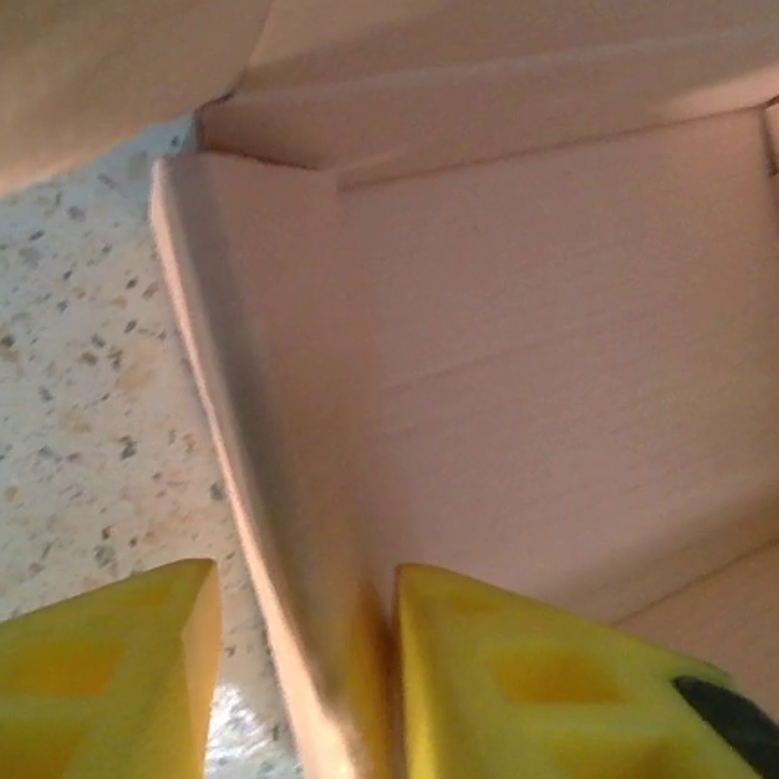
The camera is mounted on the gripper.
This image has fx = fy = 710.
Lateral offset direction of the box @ (516, 232) relative to the TCP: left or right? Answer: right
What vertical correction in the tool frame aligns the tool tip with the box @ (516, 232)? Answer: up 0.028 m
